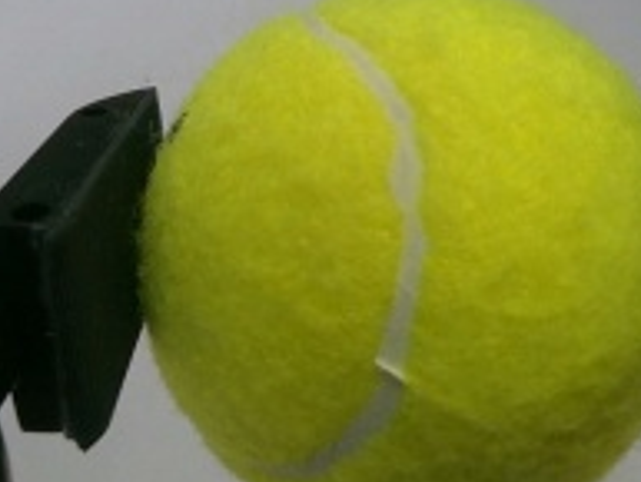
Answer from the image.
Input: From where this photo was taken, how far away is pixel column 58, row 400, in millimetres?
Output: 83 mm
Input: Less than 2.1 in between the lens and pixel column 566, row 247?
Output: Nope
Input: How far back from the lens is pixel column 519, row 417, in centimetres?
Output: 7.5 cm
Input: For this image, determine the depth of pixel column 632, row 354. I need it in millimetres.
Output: 77 mm
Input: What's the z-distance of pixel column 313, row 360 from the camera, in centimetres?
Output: 7.7 cm
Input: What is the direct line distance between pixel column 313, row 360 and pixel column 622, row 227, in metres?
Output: 0.036 m
